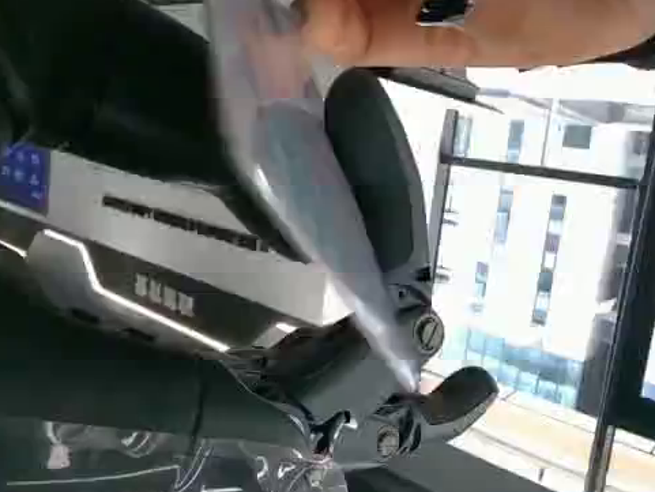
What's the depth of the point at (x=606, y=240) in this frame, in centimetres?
It's about 366.8 centimetres away.
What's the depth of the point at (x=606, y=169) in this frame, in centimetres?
It's about 367.1 centimetres away.
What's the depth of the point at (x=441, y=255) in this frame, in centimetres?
It's about 448.9 centimetres away.
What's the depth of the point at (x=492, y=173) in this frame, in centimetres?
It's about 423.1 centimetres away.
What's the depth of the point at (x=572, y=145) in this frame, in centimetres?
It's about 384.0 centimetres away.
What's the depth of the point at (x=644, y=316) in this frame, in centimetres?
It's about 314.7 centimetres away.
